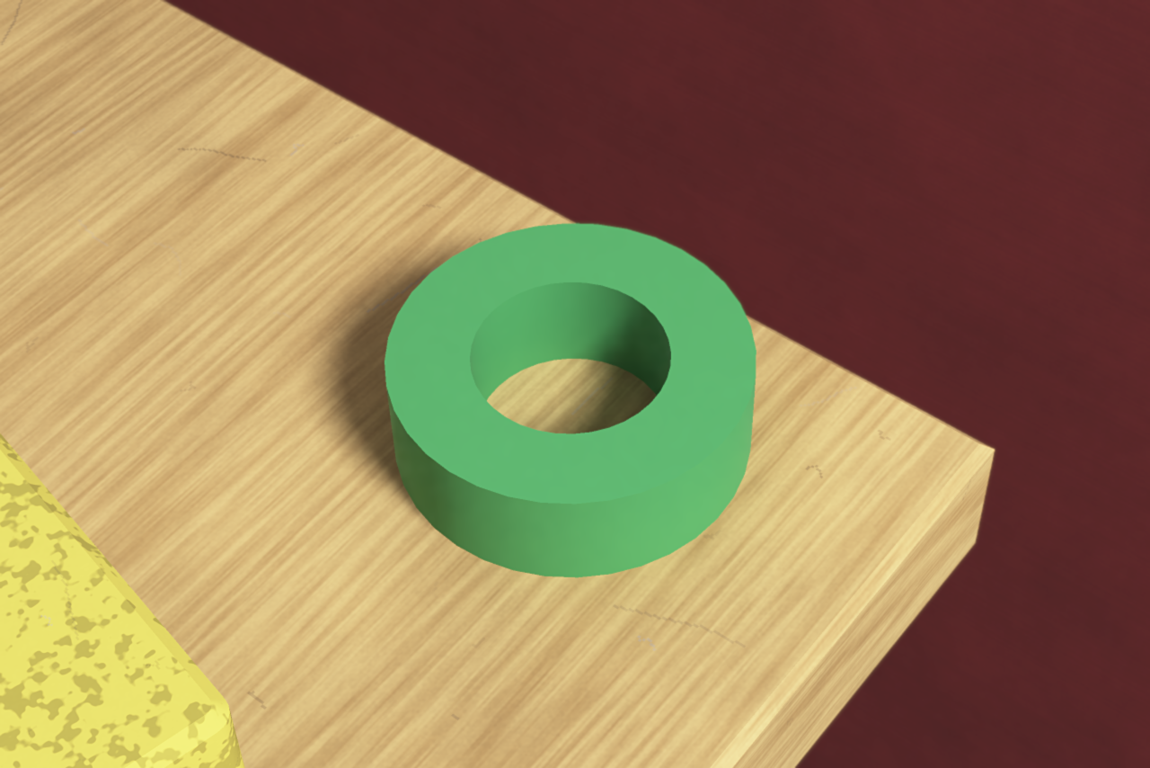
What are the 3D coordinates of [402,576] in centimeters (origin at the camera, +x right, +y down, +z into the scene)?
(-2.7, 3.0, 33.7)

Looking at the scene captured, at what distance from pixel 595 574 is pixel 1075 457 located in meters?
0.491

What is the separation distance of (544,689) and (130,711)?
71mm

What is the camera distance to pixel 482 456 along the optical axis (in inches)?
12.92

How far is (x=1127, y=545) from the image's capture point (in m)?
0.806

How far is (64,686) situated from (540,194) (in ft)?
2.102

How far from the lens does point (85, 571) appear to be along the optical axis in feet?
0.953

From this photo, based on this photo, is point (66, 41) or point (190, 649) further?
point (66, 41)

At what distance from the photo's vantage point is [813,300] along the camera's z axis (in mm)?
833

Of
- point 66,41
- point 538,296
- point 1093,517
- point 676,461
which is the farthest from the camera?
point 1093,517

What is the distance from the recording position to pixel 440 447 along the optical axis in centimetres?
32.9

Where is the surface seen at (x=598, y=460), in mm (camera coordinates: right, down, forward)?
(4, 12, 327)

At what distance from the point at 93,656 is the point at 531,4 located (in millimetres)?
578

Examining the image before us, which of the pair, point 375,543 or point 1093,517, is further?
point 1093,517

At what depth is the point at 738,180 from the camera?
0.816 meters

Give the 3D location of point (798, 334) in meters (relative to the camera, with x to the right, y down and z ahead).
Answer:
(0.089, -0.019, 0.853)

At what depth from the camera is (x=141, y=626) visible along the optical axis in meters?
0.285

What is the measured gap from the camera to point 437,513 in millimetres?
339

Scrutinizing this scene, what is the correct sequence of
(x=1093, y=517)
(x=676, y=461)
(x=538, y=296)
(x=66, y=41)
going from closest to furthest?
(x=676, y=461) → (x=538, y=296) → (x=66, y=41) → (x=1093, y=517)

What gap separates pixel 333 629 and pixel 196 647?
0.021 m

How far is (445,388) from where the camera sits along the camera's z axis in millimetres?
337

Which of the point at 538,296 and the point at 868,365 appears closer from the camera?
the point at 538,296
